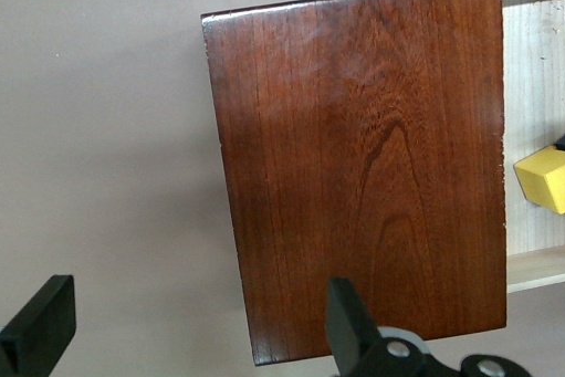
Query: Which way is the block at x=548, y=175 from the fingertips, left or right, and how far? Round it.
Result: 35 centimeters right
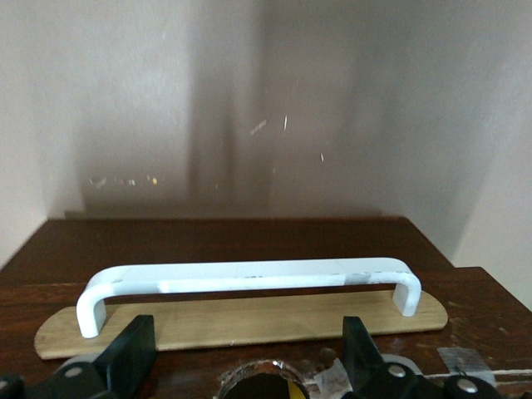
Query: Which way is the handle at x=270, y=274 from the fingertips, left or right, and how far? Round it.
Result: 1 centimeter right
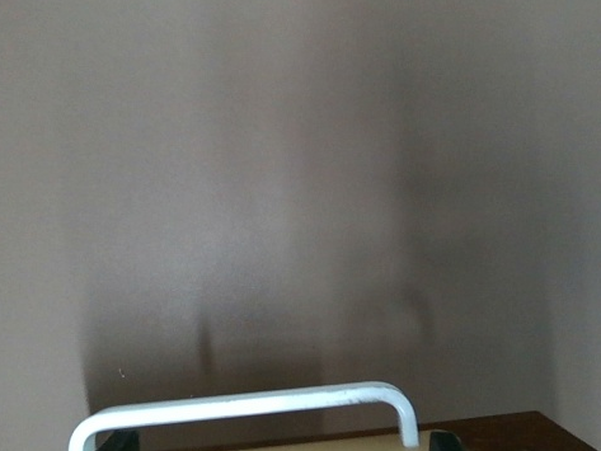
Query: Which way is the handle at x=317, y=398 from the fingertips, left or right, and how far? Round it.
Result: 1 centimeter right
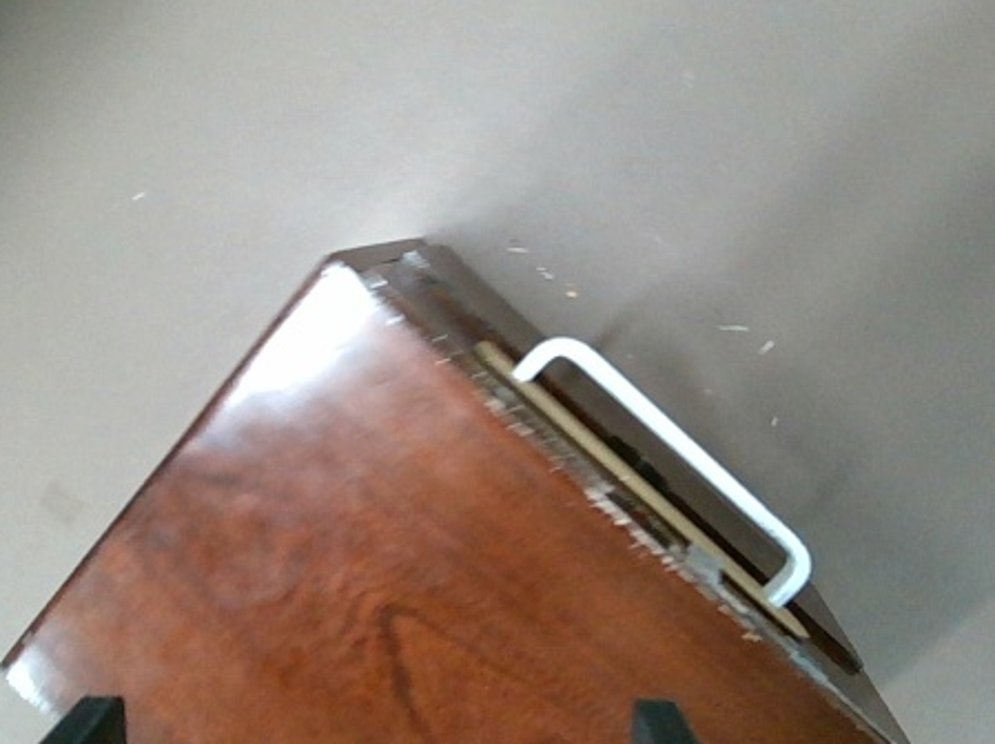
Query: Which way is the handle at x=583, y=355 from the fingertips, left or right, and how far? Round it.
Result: 8 centimeters right
